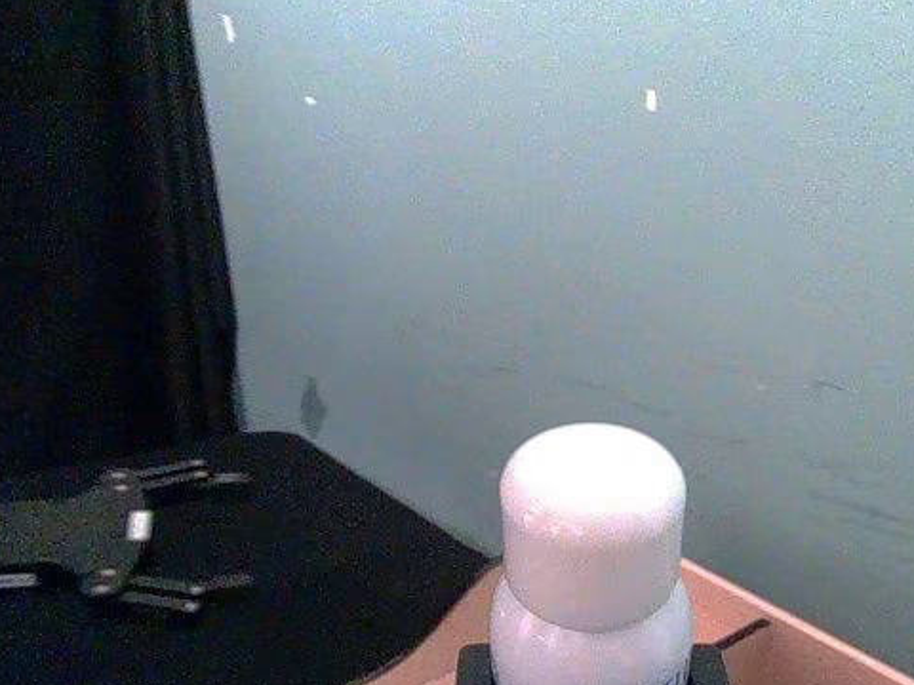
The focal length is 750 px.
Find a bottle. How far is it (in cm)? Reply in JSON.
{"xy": [591, 607], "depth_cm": 12.4}
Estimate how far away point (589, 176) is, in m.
0.482
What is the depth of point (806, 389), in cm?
40.2
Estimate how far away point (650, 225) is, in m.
0.455
